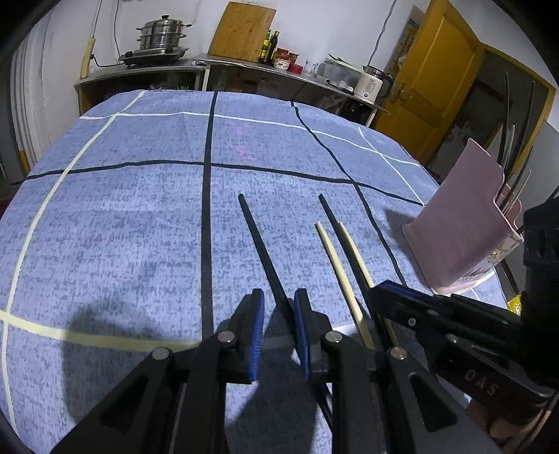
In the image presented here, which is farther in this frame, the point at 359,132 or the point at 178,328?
the point at 359,132

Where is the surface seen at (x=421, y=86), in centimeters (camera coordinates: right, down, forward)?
(103.2, -109.1, 96.6)

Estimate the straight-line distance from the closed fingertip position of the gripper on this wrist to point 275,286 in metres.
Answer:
0.006

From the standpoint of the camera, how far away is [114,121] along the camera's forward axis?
20.9cm

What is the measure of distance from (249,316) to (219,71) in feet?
4.504

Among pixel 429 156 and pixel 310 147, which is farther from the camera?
pixel 429 156

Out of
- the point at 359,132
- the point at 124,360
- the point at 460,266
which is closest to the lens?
the point at 124,360

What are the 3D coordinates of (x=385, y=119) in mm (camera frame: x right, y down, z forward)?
(762, -842, 1191)

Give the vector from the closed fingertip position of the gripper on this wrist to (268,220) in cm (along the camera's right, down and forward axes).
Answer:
(-0.6, -5.0, 3.7)

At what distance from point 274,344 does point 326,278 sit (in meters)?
0.061

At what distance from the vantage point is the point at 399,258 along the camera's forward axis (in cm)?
18.6

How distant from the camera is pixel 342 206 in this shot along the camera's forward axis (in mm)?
209

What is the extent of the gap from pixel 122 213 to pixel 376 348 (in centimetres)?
20.7

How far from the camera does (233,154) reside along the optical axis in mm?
213

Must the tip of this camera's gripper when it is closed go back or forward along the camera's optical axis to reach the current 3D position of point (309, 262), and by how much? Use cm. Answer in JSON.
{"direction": "forward", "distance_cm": 2.3}

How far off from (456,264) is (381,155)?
29.9cm

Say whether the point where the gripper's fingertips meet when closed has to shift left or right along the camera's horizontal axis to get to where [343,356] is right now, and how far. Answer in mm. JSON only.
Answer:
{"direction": "right", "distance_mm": 24}

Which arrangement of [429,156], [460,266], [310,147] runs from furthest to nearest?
[429,156]
[310,147]
[460,266]

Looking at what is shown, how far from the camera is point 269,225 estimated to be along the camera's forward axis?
16.5 centimetres

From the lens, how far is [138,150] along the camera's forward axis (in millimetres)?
178

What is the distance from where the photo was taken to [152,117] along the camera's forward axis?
23.3cm

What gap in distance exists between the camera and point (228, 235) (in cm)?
14.8

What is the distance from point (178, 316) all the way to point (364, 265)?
141mm

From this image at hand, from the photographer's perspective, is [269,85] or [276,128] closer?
[276,128]

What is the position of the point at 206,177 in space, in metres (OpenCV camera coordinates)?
(-0.062, -0.055, 0.178)

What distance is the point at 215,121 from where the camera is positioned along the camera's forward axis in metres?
0.262

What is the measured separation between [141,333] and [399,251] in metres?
0.226
